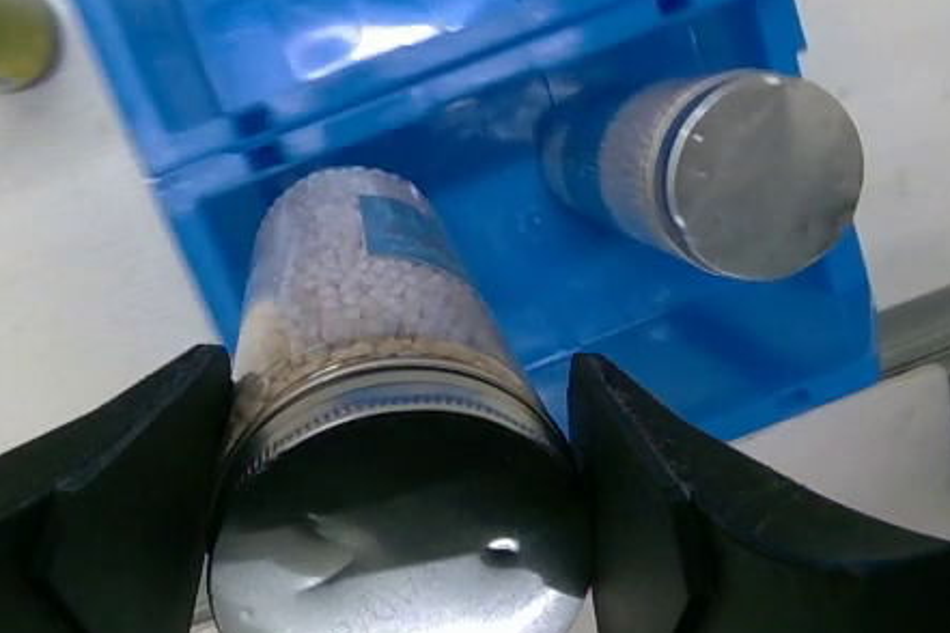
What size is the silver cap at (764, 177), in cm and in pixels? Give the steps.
True size ~ 5.6 cm
Edges: (764, 74), (764, 278)
Apparent size = 278 - 74 = 204 px
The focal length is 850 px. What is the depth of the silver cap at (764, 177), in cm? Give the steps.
Depth = focal length * true size / apparent size = 850 * 5.6 / 204 = 23.3 cm
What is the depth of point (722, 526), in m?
0.072
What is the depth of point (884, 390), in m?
0.411
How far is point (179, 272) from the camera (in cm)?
37.6
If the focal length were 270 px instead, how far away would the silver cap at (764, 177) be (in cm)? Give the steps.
Depth = focal length * true size / apparent size = 270 * 5.6 / 204 = 7.4 cm
